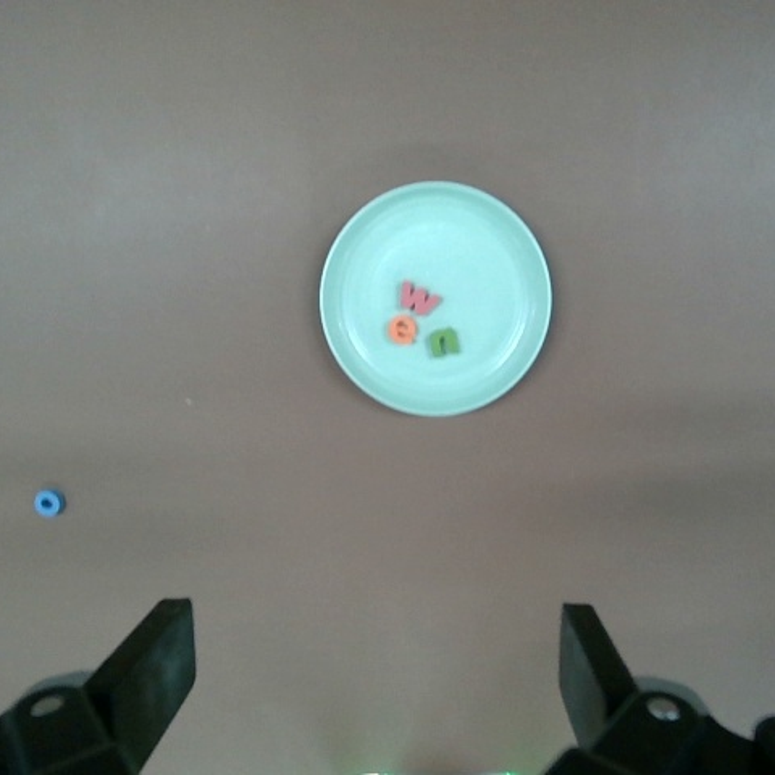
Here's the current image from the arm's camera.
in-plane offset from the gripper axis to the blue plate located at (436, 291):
right 3cm, then up 10cm
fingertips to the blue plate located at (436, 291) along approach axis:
40cm
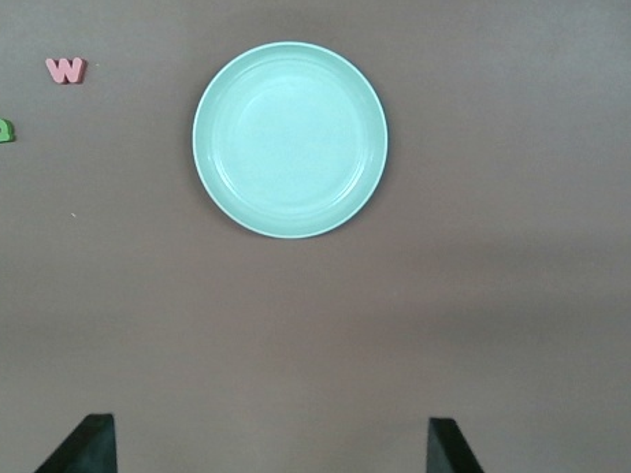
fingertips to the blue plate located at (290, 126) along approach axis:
41cm
